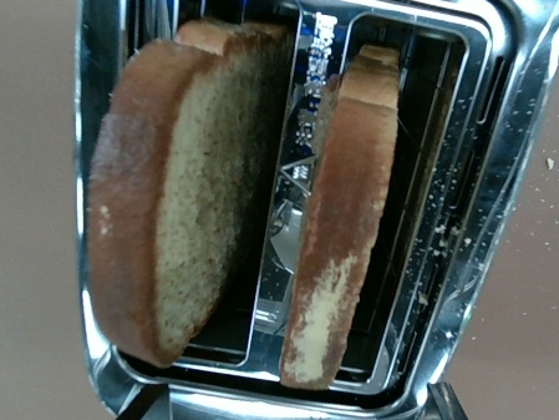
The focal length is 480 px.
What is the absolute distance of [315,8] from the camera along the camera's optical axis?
0.464ft

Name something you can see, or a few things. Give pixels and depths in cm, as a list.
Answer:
- thicker slice (182, 222): 13.7 cm

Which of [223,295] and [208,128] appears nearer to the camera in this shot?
[208,128]

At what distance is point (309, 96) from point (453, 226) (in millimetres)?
67

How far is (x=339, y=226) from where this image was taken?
0.118 m

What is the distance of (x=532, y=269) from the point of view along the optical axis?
0.365 metres

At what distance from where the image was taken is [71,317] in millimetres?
421

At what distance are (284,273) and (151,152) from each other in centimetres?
7.7

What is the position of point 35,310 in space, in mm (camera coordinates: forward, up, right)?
(421, -84, -202)

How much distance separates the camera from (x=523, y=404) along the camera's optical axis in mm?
416

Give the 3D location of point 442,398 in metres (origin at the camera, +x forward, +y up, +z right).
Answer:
(0.134, -0.054, 0.047)

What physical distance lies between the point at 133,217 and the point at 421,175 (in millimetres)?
95

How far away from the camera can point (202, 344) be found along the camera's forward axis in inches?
7.68

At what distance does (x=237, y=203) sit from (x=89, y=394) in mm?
363

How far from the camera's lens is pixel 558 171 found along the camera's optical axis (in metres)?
0.333

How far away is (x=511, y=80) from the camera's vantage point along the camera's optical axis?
144 mm

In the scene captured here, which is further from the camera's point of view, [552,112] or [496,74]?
[552,112]

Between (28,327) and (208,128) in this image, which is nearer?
(208,128)
